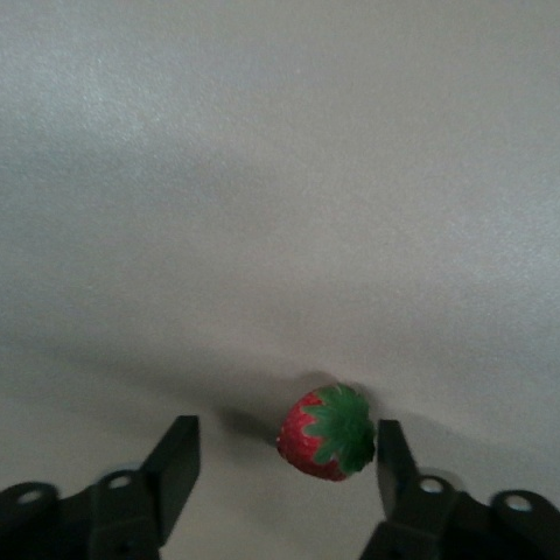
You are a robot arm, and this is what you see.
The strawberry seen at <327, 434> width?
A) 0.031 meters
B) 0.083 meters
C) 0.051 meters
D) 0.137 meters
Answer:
A
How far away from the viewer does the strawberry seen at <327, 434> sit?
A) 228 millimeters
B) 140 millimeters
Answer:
B
